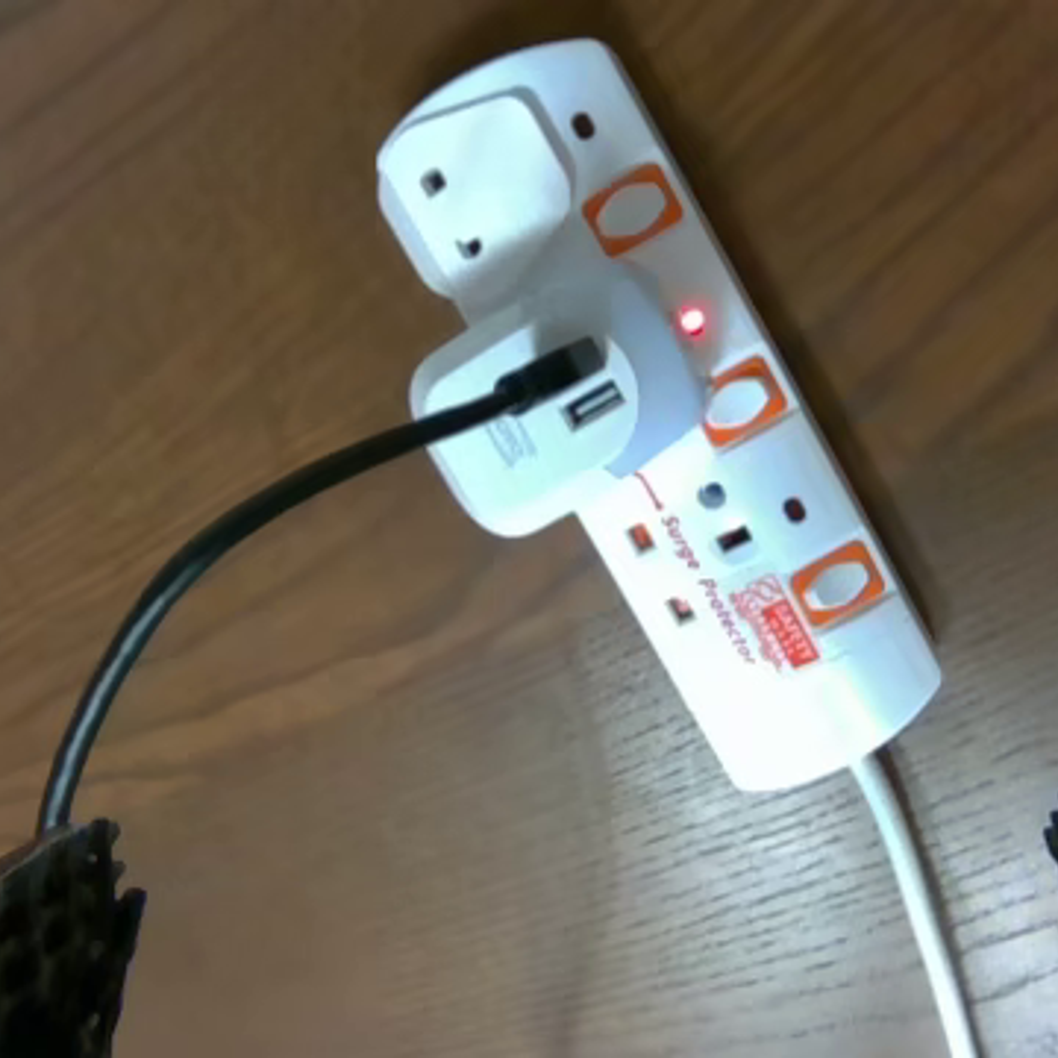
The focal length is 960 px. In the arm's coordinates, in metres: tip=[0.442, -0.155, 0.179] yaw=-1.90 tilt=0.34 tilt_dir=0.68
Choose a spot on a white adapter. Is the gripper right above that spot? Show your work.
White adapter: at (548, 224)
Where the gripper would land: (740, 511)
Error right in the image: about -0.050 m
Error up in the image: about 0.070 m
Image right, in the arm's axes = (cos(yaw), sin(yaw)) = (cos(-1.90), sin(-1.90)) = (-0.323, -0.946)
Image up, in the arm's axes = (-sin(yaw), cos(yaw)) = (0.946, -0.323)
Move = error right * image right + error up * image up = -0.050 * (-0.323, -0.946) + 0.070 * (0.946, -0.323) = (0.082, 0.025) m
New position = tip + move = (0.442, -0.155) + (0.082, 0.025) = (0.524, -0.130) m
Length of the move = sqrt(0.082^2 + 0.025^2) = 0.086 m
Lined up (within 0.02 m)? 0.086 >= 0.02, so no
